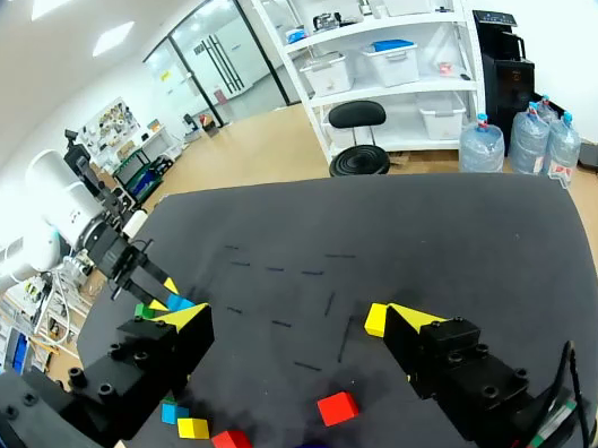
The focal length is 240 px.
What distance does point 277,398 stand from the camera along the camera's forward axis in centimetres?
22.9

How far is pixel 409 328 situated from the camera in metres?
0.078

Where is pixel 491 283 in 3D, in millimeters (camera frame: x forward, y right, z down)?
(211, 229, 72)

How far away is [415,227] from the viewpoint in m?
0.315

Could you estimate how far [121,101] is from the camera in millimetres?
3305

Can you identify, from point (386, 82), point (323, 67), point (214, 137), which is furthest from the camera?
point (214, 137)

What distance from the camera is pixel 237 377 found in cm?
26.6

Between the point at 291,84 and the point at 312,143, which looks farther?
the point at 291,84

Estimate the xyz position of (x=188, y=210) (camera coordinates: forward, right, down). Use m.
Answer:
(0.650, -0.326, -0.038)

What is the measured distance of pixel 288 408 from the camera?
21.5 centimetres

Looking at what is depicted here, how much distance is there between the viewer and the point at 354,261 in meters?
0.323

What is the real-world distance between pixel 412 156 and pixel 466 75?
717 mm

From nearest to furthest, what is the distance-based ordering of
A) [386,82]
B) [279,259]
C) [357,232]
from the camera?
1. [357,232]
2. [279,259]
3. [386,82]

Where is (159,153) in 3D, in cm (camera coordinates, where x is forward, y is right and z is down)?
(416.2, -286.5, -144.7)

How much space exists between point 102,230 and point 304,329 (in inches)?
14.04

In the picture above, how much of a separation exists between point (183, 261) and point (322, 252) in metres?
0.326

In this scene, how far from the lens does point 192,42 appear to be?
9.836 ft

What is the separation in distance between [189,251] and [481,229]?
56.4cm

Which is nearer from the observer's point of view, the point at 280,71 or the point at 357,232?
the point at 357,232

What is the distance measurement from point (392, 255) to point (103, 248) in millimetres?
441

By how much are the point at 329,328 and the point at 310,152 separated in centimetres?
212.2

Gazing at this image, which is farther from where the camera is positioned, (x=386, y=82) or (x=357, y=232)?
(x=386, y=82)

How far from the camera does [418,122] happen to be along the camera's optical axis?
4.728 feet
